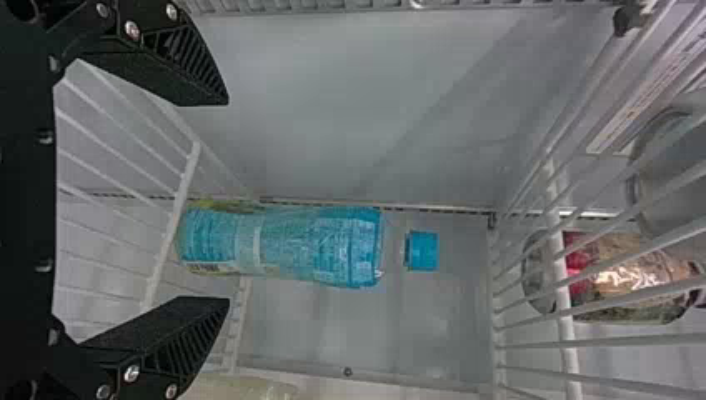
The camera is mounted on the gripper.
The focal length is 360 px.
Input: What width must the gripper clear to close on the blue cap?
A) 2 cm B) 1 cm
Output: A
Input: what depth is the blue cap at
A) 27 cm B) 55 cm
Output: A
